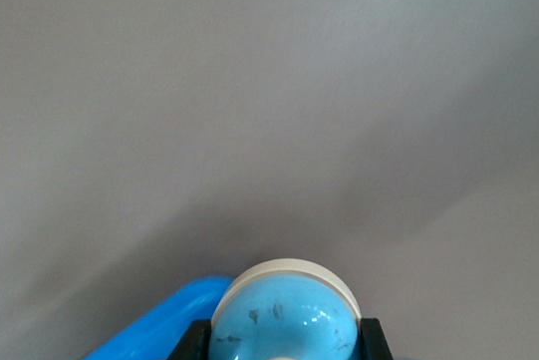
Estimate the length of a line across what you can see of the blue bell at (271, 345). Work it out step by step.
Physical size ≈ 5.2 cm
Edges: (209, 345), (359, 345)
Size in pixels = 359 - 209 = 150 px
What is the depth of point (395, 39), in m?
0.265
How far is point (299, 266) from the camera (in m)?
0.151
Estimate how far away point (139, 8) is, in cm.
26.0
